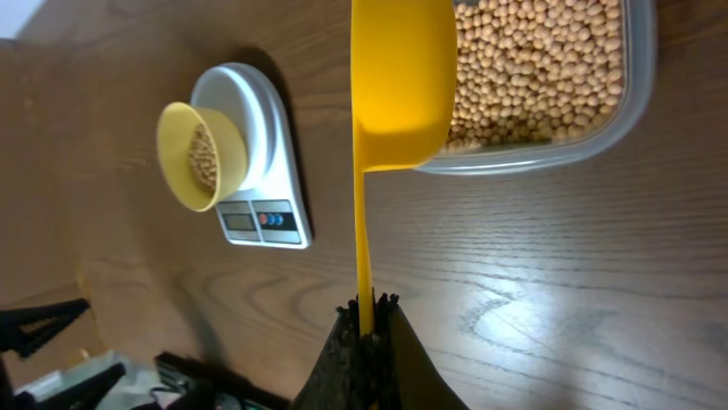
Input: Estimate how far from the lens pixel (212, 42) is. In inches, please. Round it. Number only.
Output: 18
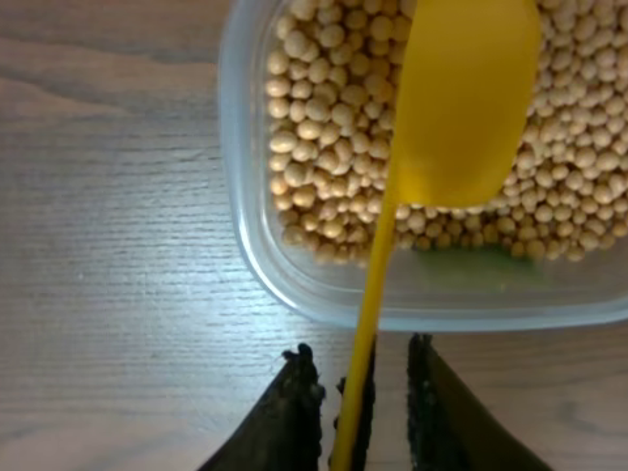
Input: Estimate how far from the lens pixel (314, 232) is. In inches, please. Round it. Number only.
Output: 6
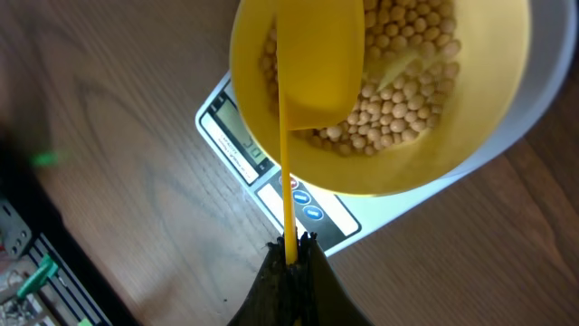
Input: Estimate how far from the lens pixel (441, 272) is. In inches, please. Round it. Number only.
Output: 8
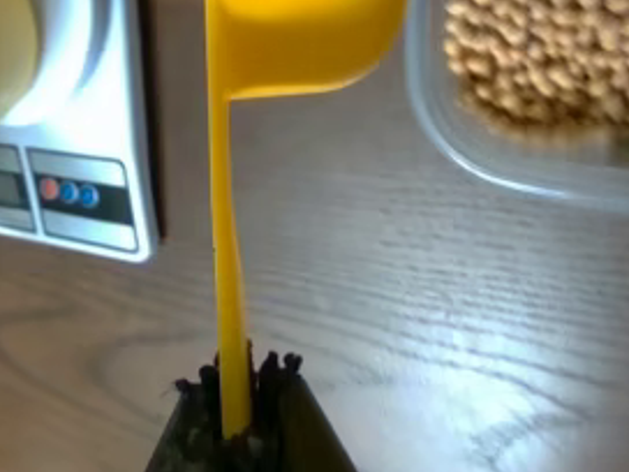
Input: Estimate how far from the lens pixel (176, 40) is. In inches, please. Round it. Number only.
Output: 14
